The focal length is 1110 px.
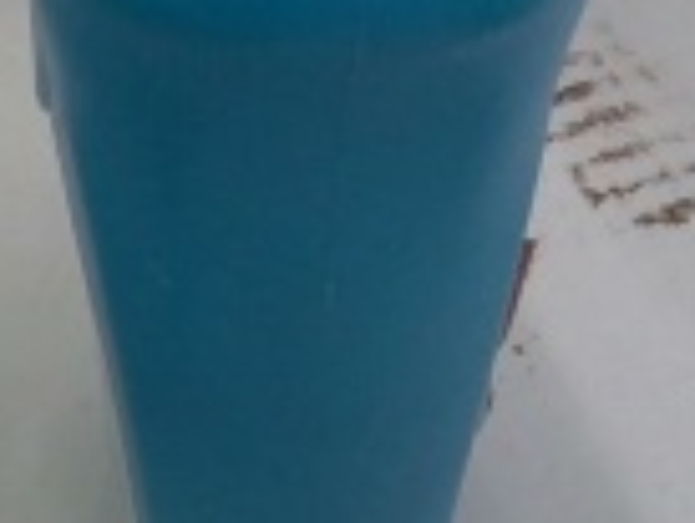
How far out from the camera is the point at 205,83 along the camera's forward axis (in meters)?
0.07

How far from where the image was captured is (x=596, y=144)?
28.8 centimetres

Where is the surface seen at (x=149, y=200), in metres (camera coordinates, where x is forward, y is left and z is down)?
(0.084, 0.015, -0.005)

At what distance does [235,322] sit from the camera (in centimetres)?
9.3

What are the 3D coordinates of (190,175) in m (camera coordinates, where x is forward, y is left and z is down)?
(0.080, 0.012, -0.006)

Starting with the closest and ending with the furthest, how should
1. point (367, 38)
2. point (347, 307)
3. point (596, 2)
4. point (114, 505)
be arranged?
1. point (367, 38)
2. point (347, 307)
3. point (114, 505)
4. point (596, 2)

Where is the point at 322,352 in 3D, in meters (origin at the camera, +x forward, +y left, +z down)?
(0.096, 0.002, 0.008)

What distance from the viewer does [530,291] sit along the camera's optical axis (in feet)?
0.84

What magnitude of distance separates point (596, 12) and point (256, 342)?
25.3 cm

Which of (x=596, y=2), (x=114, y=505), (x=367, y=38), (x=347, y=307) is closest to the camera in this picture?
(x=367, y=38)

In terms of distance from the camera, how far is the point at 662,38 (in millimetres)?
318

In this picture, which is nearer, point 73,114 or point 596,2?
point 73,114

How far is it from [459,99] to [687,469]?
17.1cm

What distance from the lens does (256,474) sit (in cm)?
10.9

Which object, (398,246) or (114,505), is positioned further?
(114,505)

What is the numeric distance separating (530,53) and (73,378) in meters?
0.17

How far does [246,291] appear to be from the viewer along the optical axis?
0.294 ft

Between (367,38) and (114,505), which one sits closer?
(367,38)

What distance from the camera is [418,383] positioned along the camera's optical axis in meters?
0.10

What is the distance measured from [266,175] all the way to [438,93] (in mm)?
13

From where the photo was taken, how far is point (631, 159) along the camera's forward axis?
28.5 cm

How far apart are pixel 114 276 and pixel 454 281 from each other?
0.095ft
